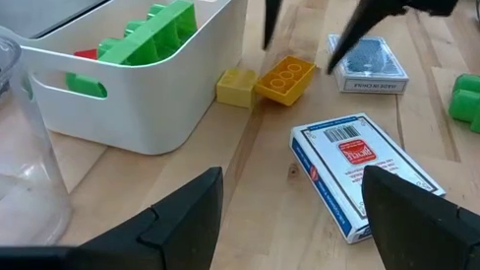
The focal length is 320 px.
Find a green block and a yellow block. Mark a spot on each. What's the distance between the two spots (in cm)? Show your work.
Green block: pixel (477, 106), depth ≈ 26.7 cm
Yellow block: pixel (235, 86), depth ≈ 28.1 cm
Difference across the image ≈ 20.6 cm
Depth difference = 28.1 - 26.7 = 1.4 cm
Total distance = √(difference across the image² + depth difference²) = √(20.6² + 1.4²) = 20.6 cm
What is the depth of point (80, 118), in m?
0.221
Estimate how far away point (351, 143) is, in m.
0.234
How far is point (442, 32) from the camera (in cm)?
43.9
